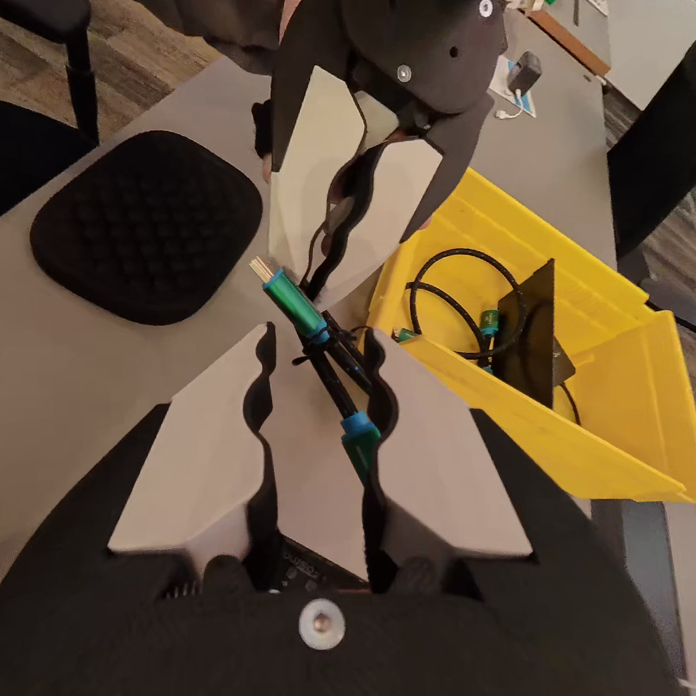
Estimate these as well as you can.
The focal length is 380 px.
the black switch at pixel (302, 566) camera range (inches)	8.0
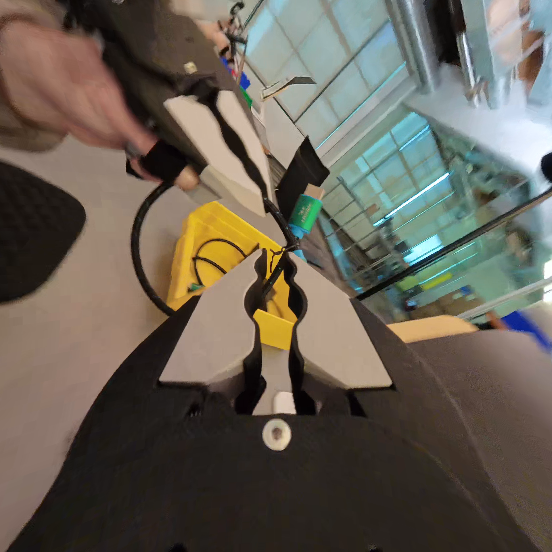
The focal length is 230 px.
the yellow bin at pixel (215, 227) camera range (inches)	18.4
